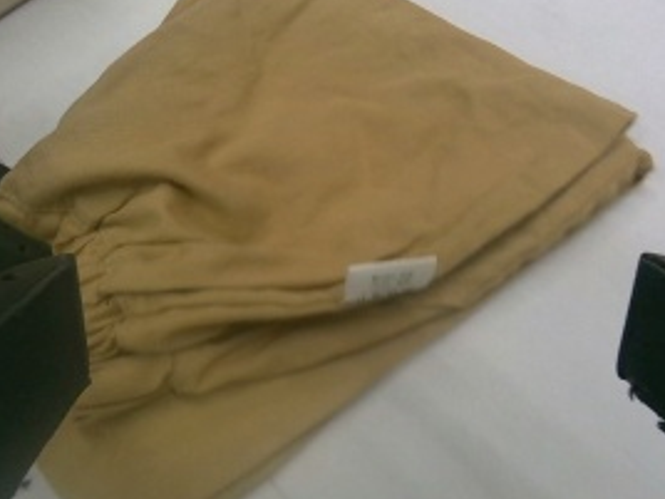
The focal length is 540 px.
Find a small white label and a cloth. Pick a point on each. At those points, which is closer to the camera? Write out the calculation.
Small white label: pixel (380, 279), depth ≈ 15.7 cm
Cloth: pixel (311, 135), depth ≈ 20.6 cm
Comparison: 15.7 < 20.6
Answer: small white label
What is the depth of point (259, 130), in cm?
20.5
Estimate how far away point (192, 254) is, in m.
0.159
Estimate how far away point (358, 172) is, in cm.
19.8
